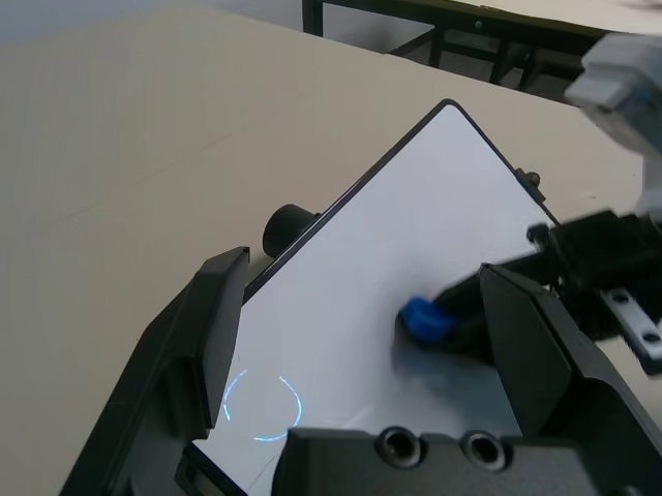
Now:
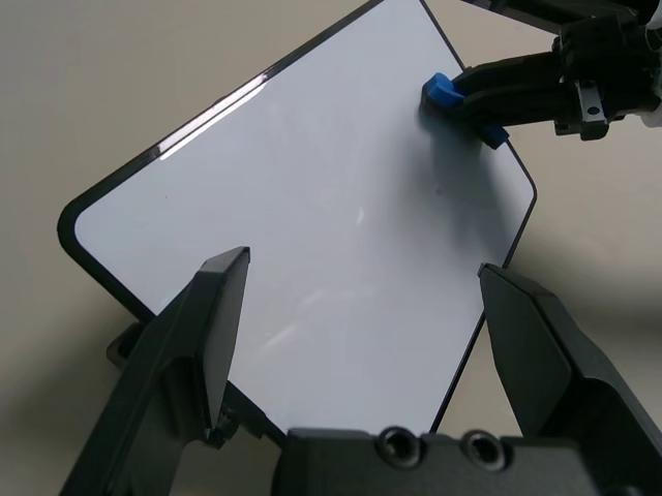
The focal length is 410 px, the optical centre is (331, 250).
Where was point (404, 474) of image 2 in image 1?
on the gripper
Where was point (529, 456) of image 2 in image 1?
on the gripper
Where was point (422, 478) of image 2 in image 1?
on the gripper
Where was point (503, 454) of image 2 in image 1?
on the gripper
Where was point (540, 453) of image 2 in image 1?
on the gripper
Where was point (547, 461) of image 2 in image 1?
on the gripper
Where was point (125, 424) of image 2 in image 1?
on the gripper
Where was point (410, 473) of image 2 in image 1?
on the gripper
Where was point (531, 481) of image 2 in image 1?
on the gripper
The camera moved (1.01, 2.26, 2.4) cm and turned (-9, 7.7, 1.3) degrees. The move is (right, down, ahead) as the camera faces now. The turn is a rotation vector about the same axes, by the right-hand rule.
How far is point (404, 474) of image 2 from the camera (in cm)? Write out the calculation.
Same point in image 1: it moves with the camera, so can't triangulate
Estimated depth ≈ 5.5 cm
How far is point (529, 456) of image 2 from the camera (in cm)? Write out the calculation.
Same point in image 1: it moves with the camera, so can't triangulate
Estimated depth ≈ 5.8 cm
